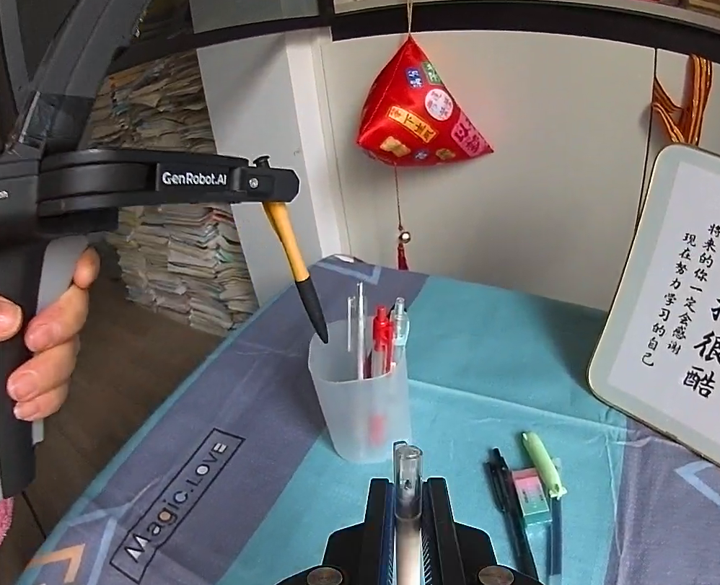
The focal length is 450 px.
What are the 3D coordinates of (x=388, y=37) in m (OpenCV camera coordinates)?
(0.033, -0.411, 0.625)

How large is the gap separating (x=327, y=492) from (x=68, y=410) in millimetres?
1373

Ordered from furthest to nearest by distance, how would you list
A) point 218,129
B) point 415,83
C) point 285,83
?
point 218,129 > point 285,83 > point 415,83

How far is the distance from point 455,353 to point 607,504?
0.696 ft

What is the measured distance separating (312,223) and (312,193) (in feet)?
0.202

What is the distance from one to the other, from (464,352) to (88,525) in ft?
1.319

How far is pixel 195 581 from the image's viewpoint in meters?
0.261

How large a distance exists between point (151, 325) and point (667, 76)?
1702 mm

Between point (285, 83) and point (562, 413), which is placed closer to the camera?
point (562, 413)

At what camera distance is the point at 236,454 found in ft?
1.191

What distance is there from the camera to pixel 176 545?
11.32 inches

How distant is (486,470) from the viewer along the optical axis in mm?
315

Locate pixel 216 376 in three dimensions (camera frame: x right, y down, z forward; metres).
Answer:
(-0.155, 0.085, 0.453)

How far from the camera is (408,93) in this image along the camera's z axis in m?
0.563

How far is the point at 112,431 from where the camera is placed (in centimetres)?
114.0

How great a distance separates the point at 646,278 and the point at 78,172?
15.15 inches

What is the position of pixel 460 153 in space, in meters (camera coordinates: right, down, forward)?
(0.142, -0.210, 0.626)

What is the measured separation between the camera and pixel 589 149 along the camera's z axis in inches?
21.98

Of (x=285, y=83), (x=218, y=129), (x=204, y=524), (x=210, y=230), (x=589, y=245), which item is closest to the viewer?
(x=204, y=524)

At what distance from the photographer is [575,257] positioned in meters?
0.656

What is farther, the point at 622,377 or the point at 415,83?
the point at 415,83

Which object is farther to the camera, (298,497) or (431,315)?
(431,315)

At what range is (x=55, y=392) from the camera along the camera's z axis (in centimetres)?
15.1
